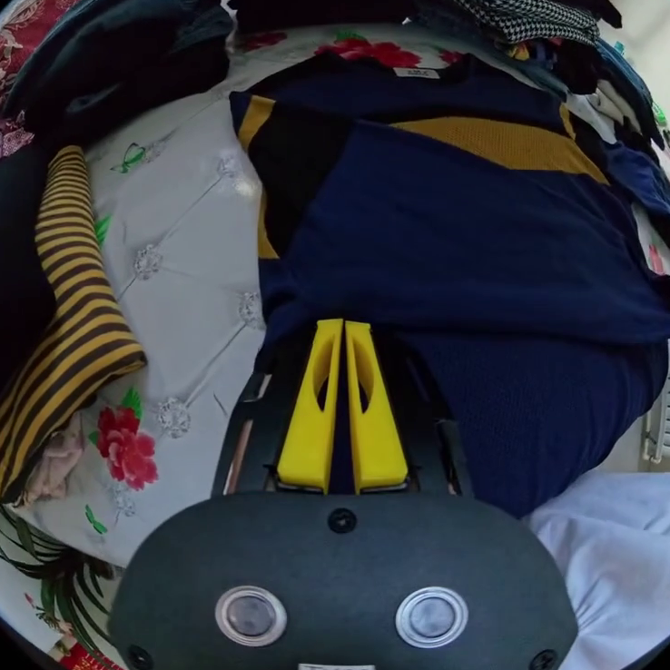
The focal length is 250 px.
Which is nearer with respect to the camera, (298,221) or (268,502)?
(268,502)

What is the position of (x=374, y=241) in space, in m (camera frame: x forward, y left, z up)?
(0.179, -0.029, 0.069)

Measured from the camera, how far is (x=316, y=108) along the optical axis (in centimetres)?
18.8

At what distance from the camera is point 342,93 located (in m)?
0.192

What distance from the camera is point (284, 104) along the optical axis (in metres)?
0.181

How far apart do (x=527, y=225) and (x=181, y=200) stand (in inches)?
12.70

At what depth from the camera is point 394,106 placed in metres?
0.192

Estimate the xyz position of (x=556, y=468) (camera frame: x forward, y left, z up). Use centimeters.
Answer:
(16.3, -20.4, -12.9)

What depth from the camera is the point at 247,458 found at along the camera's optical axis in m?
0.066

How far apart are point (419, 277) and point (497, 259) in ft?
0.251

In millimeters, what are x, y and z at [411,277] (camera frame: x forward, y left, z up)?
(177, -56, 42)

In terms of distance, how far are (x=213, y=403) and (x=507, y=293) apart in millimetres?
245

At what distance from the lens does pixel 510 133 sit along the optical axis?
0.627 feet

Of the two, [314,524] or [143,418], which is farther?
[143,418]

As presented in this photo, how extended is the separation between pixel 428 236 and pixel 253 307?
0.144 meters

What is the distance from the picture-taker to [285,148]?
17.8 centimetres

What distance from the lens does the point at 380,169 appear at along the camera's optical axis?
0.605 feet

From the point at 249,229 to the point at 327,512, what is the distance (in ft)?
0.643

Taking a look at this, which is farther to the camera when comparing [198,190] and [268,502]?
[198,190]

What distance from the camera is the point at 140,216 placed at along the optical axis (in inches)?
7.33

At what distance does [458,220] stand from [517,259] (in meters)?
0.064
